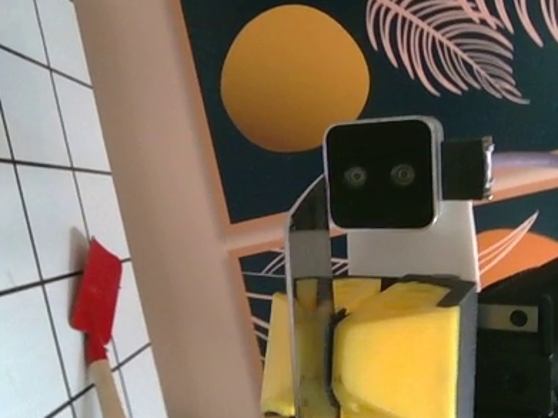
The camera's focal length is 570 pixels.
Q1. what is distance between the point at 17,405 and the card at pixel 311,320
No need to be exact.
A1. 0.35 metres

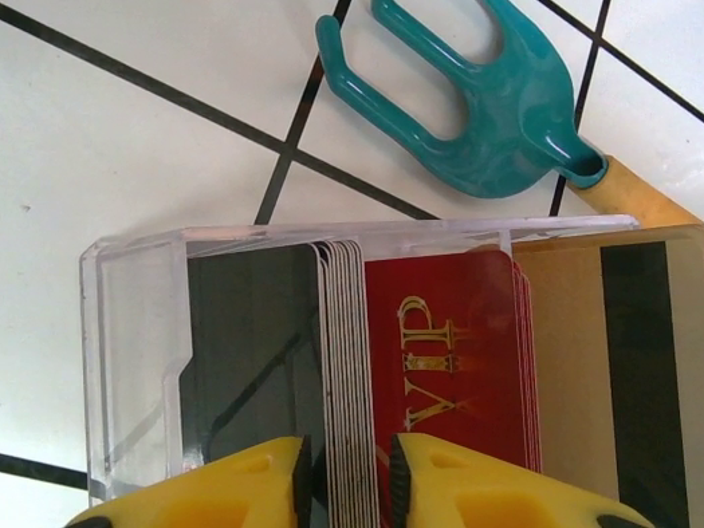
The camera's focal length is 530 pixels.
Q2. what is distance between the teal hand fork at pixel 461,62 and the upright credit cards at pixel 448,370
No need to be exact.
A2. 0.12 metres

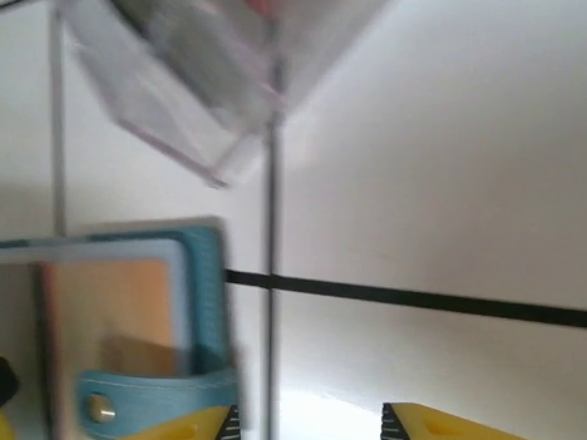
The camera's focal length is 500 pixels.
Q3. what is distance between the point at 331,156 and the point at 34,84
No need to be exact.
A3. 0.14 metres

